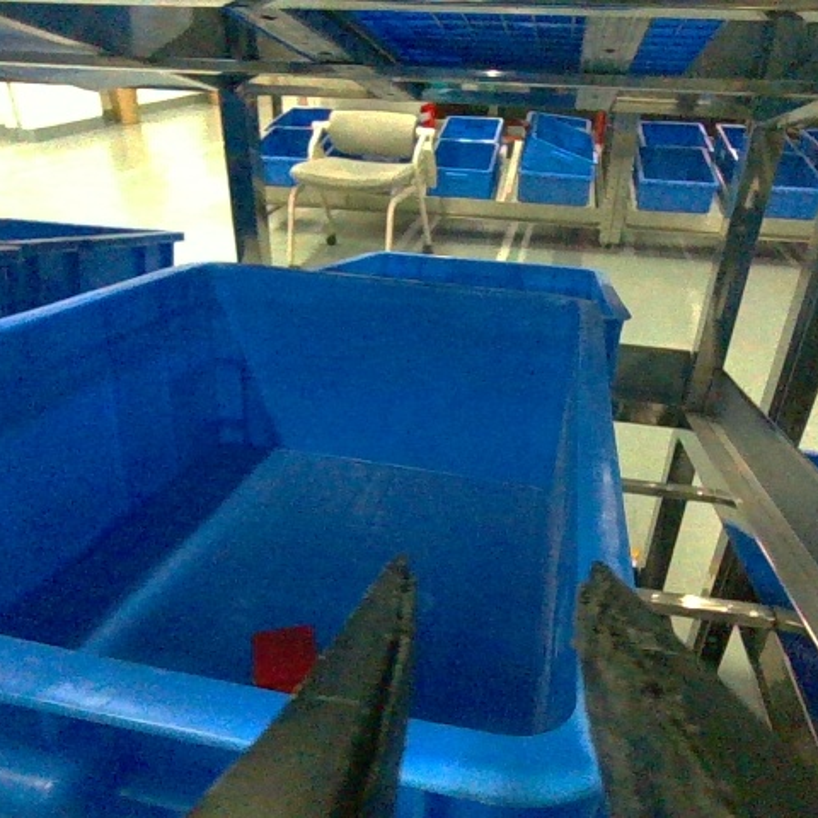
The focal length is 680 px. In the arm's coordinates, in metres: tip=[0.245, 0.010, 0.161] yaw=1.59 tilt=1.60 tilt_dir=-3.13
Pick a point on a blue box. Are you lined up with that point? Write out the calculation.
Blue box: pixel (135, 478)
Spot straight below the gripper: (478, 787)
Offset right in the picture ≈ -0.224 m
Offset up in the picture ≈ 0.330 m
Picture right, in the arm's axes = (cos(yaw), sin(yaw)) = (cos(1.59), sin(1.59)) = (-0.019, 1.000)
Picture up, in the arm's axes = (-sin(yaw), cos(yaw)) = (-1.000, -0.019)
Move = offset right × picture right + offset up × picture up = -0.224 × (-0.019, 1.000) + 0.330 × (-1.000, -0.019) = (-0.326, -0.230) m
Goal = tip + move = (0.245, 0.010) + (-0.326, -0.230) = (-0.081, -0.220) m
Length of the move = √((-0.326)² + (-0.230)²) = 0.399 m
Lined up (within 0.02 m)? 0.399 ≥ 0.02, so no
